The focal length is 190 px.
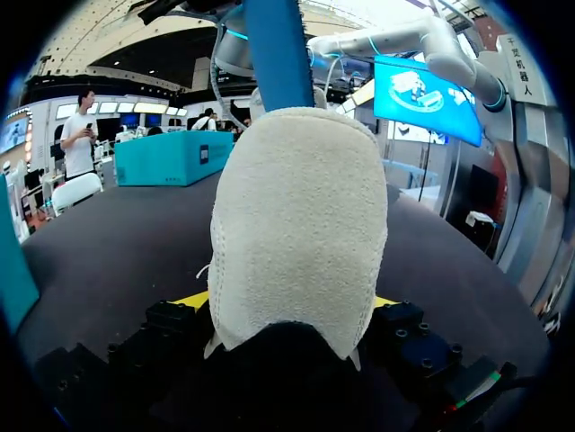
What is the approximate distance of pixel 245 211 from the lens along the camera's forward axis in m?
0.061

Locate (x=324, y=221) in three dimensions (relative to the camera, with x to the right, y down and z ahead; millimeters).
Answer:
(12, 0, 59)

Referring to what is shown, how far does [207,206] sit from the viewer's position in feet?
1.027

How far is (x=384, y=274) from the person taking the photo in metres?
0.175

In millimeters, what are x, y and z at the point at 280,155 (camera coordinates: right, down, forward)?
(-2, -21, 60)

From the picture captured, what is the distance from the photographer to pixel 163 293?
127mm

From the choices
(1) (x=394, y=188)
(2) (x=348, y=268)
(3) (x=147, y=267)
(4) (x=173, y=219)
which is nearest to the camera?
(2) (x=348, y=268)

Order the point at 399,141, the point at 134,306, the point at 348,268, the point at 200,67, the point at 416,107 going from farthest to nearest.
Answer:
the point at 200,67, the point at 399,141, the point at 416,107, the point at 134,306, the point at 348,268

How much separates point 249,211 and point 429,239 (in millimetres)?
316

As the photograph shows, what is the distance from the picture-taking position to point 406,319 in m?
0.063

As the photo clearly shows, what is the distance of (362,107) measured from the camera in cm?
521.1

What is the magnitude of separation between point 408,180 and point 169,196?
11.089 ft

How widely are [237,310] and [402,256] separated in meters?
0.220

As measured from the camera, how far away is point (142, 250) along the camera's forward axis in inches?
6.84

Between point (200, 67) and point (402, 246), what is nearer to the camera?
point (402, 246)

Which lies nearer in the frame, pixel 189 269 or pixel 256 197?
pixel 256 197

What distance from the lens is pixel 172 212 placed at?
27.6cm

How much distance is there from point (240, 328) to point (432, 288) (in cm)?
19.7

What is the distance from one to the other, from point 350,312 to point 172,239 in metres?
0.218

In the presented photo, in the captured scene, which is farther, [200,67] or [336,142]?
[200,67]

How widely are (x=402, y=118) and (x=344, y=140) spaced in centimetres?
167.0

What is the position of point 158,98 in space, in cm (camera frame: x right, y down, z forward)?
(-478.0, -457.3, 482.9)

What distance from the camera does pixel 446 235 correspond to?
272 millimetres
